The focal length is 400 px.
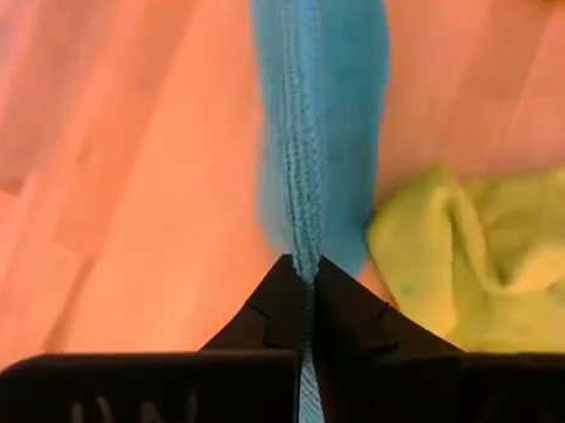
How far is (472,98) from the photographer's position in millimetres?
324

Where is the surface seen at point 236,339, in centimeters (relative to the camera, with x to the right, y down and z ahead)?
(-0.7, 2.0, 6.3)

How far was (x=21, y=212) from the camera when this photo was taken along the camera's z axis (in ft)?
1.152

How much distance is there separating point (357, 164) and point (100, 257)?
234 mm

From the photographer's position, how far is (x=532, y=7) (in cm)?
32.4

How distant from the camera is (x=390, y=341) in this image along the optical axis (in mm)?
63

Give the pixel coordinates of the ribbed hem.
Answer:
(298, 171)

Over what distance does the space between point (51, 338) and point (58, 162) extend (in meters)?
0.158

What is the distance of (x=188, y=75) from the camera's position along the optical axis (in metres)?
0.344

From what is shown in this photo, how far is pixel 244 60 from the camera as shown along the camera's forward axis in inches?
13.42

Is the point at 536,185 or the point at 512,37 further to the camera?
the point at 512,37

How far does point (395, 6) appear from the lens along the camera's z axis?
33.2 centimetres

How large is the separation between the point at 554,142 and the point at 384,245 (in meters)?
0.157

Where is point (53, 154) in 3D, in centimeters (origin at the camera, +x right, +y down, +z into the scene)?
(-20.8, -5.2, 35.1)

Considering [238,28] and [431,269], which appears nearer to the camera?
[431,269]

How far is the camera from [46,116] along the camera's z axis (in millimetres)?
353

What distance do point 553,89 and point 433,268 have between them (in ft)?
0.574

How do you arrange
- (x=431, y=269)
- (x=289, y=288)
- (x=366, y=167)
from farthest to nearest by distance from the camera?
(x=366, y=167), (x=431, y=269), (x=289, y=288)
